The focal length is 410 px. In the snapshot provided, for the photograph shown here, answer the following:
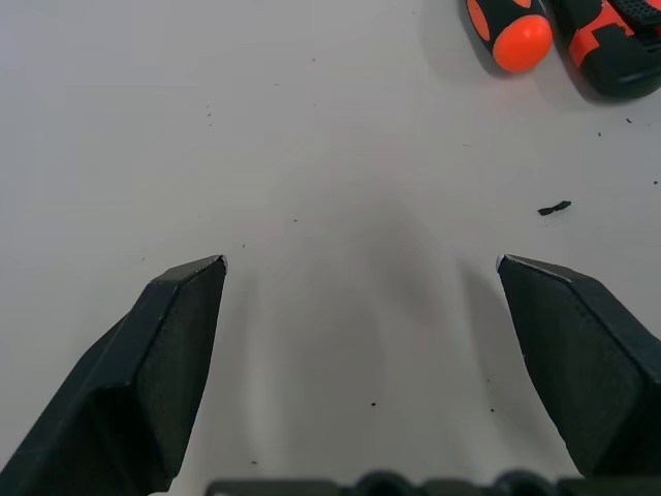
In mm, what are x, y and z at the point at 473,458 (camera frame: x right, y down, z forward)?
(37, 53, 102)

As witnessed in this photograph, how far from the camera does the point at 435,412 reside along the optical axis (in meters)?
0.107

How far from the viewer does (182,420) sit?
7.4 cm

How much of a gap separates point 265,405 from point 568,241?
0.102 meters

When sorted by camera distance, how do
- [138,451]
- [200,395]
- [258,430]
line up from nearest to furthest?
[138,451]
[200,395]
[258,430]

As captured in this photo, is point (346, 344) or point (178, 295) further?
point (346, 344)

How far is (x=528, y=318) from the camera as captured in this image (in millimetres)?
89

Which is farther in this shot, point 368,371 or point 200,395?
point 368,371

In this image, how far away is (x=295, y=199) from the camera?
0.139m

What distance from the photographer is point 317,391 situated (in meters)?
0.113

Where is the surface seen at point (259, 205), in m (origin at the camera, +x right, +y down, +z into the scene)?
(-0.024, -0.015, 0.140)

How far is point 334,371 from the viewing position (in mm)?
114

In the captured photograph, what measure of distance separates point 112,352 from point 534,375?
0.267 ft

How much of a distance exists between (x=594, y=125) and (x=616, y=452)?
0.114 m

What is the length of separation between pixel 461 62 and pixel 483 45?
1.5cm

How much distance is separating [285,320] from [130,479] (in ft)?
0.210

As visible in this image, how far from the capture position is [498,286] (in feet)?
0.393

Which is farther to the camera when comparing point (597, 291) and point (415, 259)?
point (415, 259)

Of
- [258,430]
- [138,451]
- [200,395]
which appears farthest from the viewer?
[258,430]

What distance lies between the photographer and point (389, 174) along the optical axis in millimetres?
138

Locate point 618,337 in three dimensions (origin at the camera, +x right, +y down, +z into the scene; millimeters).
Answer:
(46, 14, 64)

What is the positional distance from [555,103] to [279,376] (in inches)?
5.14

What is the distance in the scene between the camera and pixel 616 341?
0.209ft
